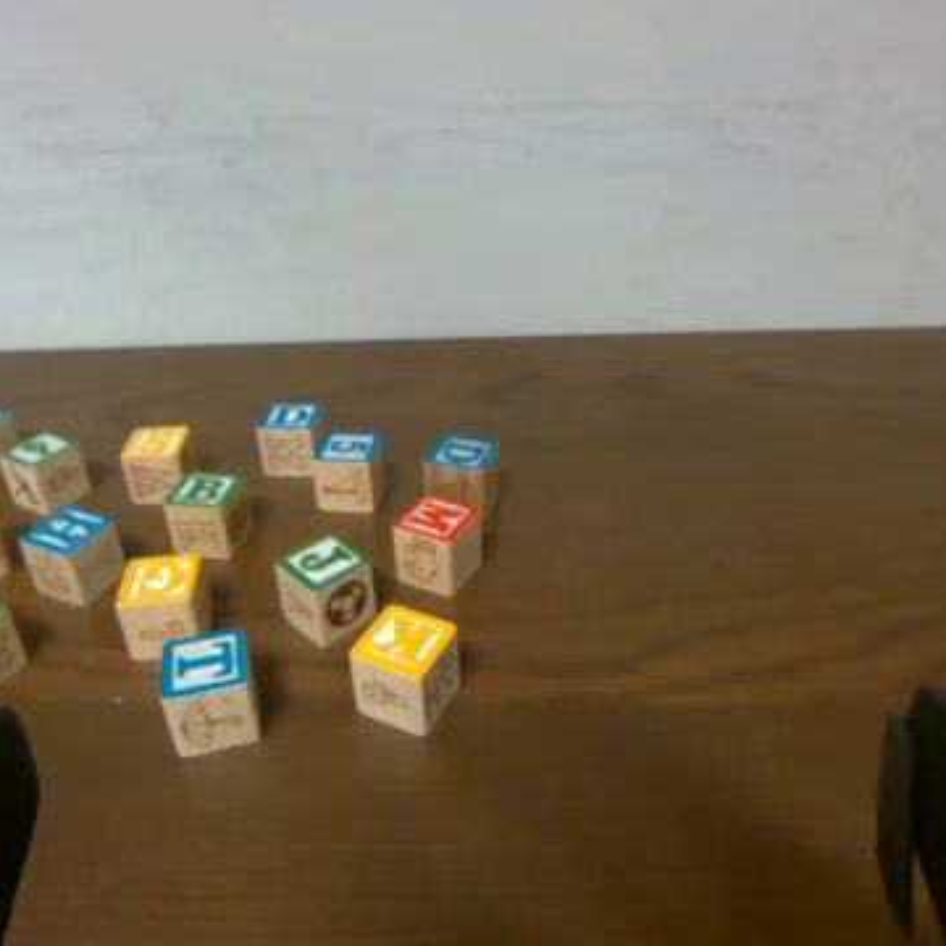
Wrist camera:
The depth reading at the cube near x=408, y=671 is 11.6in.
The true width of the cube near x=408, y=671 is 1.6in.
